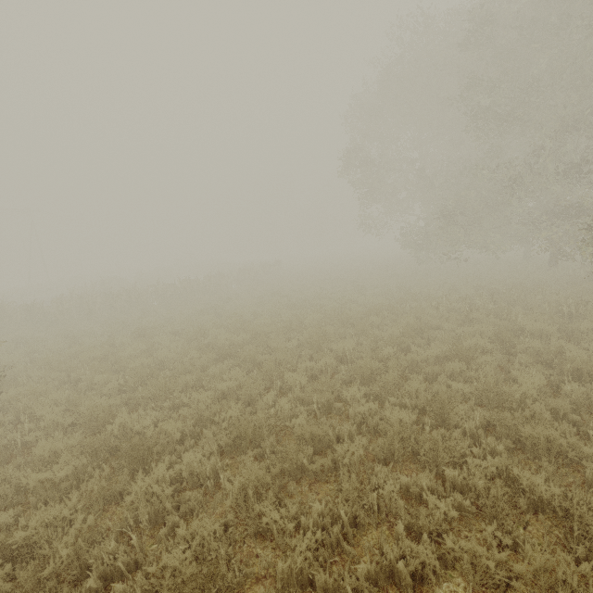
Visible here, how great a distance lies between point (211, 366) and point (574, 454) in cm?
752

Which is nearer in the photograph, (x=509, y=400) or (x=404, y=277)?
(x=509, y=400)

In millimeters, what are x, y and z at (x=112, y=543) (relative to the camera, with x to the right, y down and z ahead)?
(-2160, 2900, 3482)

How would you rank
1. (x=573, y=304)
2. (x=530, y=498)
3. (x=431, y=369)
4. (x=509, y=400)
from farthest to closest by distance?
(x=573, y=304) → (x=431, y=369) → (x=509, y=400) → (x=530, y=498)

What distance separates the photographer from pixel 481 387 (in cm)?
591

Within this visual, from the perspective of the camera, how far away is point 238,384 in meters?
7.30

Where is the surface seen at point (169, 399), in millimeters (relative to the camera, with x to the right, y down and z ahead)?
(-3041, 2466, 7078)

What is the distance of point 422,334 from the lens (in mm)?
9633

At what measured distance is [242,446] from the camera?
15.8ft

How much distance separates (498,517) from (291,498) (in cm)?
259

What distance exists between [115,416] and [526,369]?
8.85 metres

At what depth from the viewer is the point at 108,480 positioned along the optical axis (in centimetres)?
497

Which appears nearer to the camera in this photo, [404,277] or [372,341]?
[372,341]

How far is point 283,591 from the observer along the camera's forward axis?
3.07 metres

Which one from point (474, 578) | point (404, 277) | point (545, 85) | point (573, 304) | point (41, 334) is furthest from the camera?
point (404, 277)

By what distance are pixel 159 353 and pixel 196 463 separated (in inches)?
217

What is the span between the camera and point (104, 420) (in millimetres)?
5980

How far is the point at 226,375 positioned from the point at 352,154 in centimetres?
2046

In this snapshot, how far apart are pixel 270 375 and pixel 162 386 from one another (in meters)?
2.55

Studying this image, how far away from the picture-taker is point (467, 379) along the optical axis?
6.85 metres

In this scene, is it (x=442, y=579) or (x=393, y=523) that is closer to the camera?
(x=442, y=579)

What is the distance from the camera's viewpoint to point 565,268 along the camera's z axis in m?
17.2

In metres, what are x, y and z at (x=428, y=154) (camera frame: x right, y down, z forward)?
(10.56, -11.38, 23.72)
